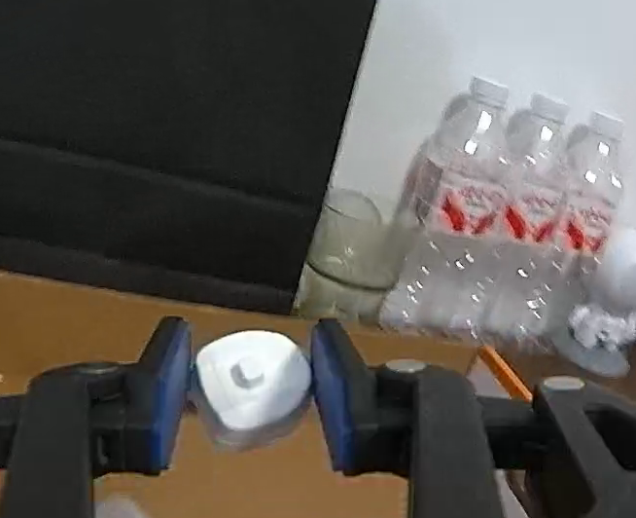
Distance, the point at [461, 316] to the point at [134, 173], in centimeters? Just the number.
32.4
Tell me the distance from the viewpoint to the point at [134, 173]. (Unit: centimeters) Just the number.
44.3
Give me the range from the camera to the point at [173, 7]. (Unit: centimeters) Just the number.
41.4
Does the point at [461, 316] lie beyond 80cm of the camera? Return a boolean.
false
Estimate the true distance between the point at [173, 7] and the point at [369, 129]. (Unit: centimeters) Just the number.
22.4
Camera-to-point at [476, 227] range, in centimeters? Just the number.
58.2
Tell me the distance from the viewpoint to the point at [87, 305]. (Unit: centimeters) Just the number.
39.8
